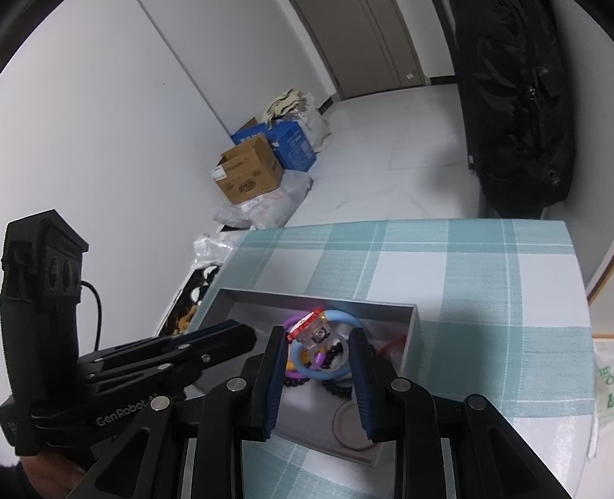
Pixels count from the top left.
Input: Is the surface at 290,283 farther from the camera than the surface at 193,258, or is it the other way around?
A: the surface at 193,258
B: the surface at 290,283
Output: A: the surface at 193,258
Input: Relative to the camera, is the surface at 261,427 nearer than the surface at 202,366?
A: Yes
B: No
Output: A: Yes
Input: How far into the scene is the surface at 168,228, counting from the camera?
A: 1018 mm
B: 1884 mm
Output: A: 1018 mm
